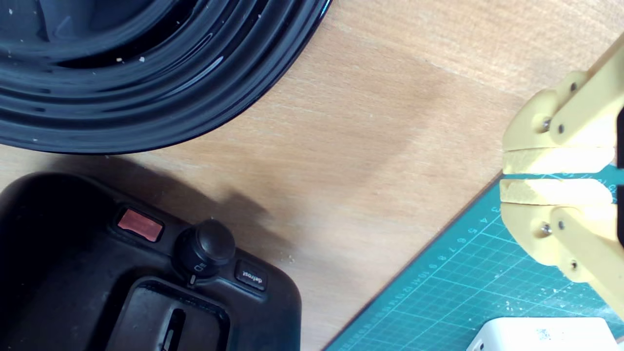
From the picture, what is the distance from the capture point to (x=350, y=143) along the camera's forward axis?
261 millimetres

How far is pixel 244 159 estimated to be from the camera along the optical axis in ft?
0.909

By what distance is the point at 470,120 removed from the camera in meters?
0.244

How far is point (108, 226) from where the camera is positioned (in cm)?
23.3

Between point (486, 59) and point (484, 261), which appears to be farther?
point (484, 261)

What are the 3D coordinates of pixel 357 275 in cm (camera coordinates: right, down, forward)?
(5.8, 9.7, 37.5)

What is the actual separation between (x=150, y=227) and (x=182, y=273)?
38 mm

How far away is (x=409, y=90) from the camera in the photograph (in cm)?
23.1

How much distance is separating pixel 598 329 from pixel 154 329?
0.460 meters

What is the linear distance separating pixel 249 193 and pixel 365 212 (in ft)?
0.330

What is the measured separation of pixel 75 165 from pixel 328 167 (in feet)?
0.654

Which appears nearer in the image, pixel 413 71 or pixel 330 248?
pixel 413 71

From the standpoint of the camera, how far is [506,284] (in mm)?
364

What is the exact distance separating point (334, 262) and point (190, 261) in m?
0.160

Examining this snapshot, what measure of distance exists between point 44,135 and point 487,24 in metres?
0.277

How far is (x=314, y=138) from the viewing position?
26.0 cm

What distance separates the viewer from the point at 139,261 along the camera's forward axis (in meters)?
0.233

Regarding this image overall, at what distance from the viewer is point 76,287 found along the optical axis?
0.670 ft

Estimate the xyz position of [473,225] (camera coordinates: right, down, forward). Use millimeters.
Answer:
(146, 37, 310)

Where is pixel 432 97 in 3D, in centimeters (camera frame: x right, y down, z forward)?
(8.4, -5.4, 23.3)

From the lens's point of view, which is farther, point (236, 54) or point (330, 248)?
point (330, 248)
